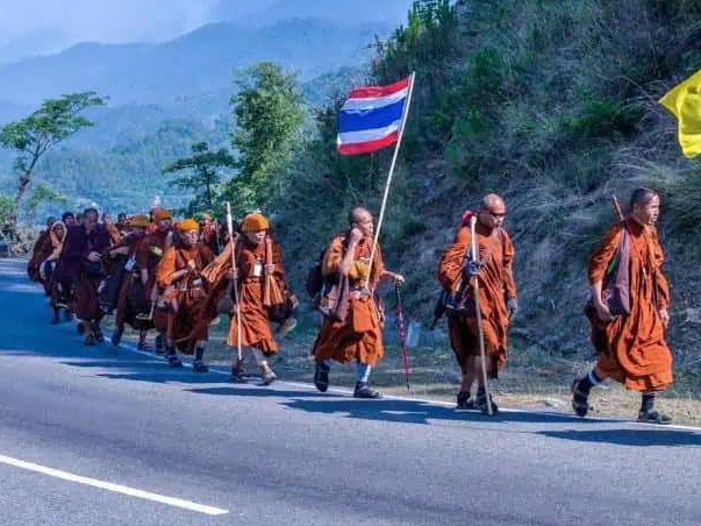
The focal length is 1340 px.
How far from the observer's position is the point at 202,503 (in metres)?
8.14

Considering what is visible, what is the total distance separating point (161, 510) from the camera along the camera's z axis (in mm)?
7966

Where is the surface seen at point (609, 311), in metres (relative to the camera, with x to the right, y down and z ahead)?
(2.13, 0.40, 10.89)

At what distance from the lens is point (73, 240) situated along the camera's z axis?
2325 cm

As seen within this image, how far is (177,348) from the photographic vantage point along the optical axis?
1746cm

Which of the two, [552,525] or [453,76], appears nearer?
[552,525]

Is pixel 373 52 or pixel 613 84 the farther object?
pixel 373 52

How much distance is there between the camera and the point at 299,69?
140 feet

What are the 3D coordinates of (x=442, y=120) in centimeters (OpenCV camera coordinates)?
(168, -261, 2442)

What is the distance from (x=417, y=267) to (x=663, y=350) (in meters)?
10.5

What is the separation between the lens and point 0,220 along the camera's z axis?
67424 mm

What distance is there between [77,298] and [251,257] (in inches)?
296

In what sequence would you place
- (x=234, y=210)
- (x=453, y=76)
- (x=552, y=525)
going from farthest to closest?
(x=234, y=210)
(x=453, y=76)
(x=552, y=525)

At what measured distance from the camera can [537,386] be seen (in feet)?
45.7

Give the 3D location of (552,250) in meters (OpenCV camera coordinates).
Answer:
(2.78, -0.17, 18.26)

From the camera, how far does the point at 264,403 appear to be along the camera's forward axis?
12.9 meters

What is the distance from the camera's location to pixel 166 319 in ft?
57.4

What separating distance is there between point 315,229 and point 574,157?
8.20m

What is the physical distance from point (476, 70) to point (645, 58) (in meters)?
4.35

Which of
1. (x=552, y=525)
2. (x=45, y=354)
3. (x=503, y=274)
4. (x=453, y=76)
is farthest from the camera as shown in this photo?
(x=453, y=76)

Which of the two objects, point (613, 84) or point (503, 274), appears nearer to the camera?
point (503, 274)

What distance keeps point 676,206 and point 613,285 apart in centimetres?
618

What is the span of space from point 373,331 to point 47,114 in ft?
211
